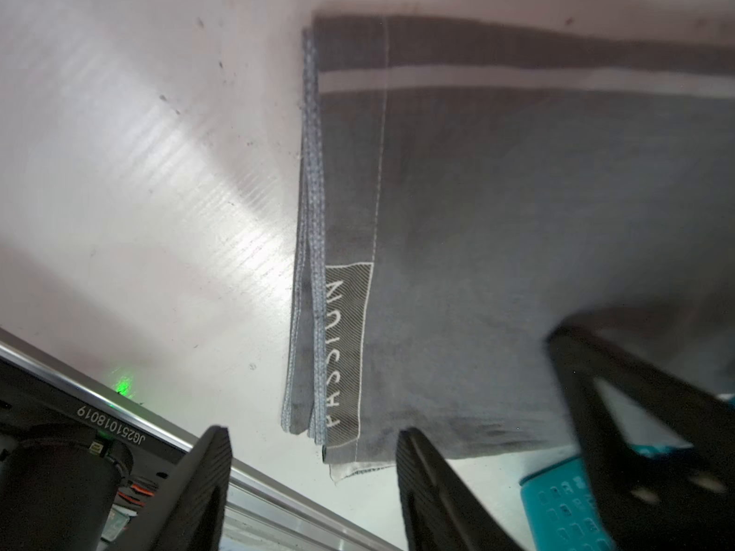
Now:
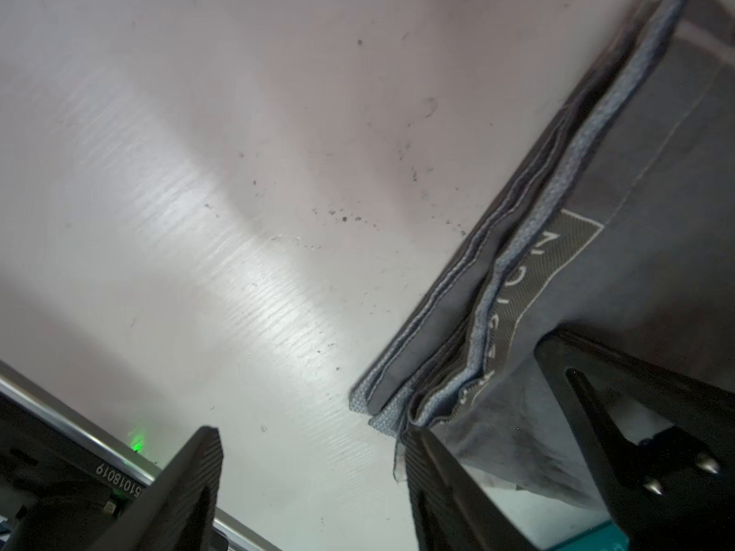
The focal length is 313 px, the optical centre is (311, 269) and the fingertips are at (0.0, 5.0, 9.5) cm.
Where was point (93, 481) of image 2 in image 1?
[75, 423]
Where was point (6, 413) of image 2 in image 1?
out of view
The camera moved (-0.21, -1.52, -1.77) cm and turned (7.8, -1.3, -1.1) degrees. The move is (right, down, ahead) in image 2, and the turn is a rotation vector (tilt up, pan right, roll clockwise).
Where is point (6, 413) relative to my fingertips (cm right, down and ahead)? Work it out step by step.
In image 1: out of view, so can't triangulate
Depth by eye ≈ 16.7 cm
Right of the camera ≈ -16.4 cm
Down from the camera ≈ 7.2 cm
From the fingertips = (right, down, depth) - fingertips = (-16.4, 7.2, 16.7) - (0.0, 5.0, 9.5) = (-16.4, 2.2, 7.2) cm
Would the fingertips close on that exact spot? no
